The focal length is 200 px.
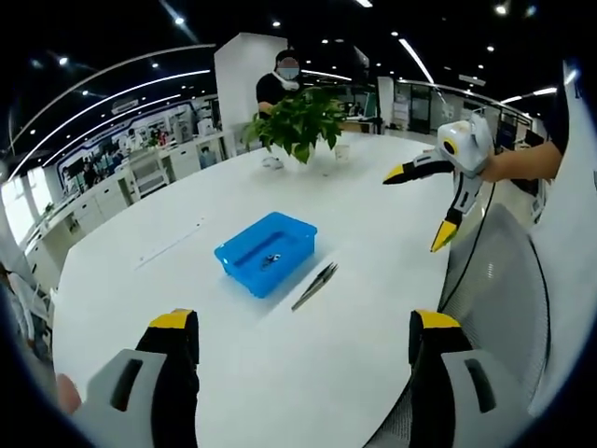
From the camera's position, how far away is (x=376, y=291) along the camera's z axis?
0.984 feet

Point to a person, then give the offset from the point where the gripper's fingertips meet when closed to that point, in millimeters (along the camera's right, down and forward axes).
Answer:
(281, 84), offset (-170, -1170, 1146)

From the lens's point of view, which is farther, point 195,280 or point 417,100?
point 417,100

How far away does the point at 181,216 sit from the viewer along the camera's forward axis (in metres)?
0.56

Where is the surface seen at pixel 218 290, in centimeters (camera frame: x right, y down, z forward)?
(-15.2, 11.9, 32.2)

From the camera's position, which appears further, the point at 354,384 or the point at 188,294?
the point at 188,294

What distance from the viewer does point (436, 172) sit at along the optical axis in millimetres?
259

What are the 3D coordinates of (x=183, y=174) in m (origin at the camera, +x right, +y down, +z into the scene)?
(-1.605, -0.691, 2.246)

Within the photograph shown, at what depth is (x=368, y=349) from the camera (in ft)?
0.72

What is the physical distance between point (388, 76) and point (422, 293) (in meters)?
7.07

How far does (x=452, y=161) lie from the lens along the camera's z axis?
0.22 metres

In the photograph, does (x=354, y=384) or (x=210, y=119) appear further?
(x=210, y=119)

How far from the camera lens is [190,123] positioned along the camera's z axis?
8.605 ft

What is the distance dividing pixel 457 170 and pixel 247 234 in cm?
39.8

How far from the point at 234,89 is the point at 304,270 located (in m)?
3.76

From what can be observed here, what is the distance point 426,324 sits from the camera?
7.7 cm

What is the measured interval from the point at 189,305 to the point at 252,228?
19.9cm

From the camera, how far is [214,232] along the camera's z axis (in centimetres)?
47.4
